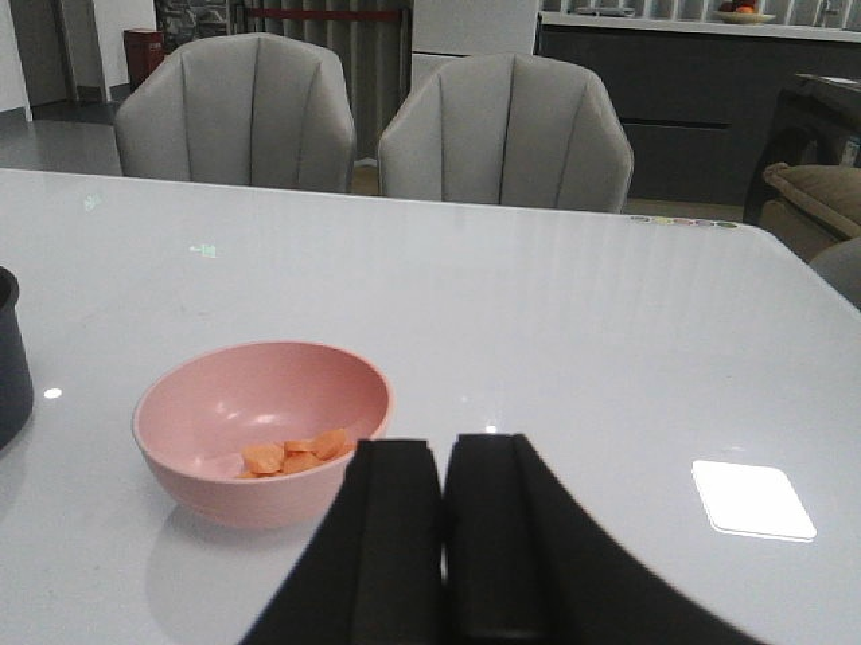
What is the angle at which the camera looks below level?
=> Approx. 27 degrees.
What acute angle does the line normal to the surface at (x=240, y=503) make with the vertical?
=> Approx. 78 degrees.
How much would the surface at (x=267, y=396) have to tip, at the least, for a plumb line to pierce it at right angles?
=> Approx. 65 degrees.
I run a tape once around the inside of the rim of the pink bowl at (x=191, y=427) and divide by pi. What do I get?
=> Approx. 0.13 m.
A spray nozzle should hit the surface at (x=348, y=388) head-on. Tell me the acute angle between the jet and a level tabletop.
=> Approx. 18 degrees.
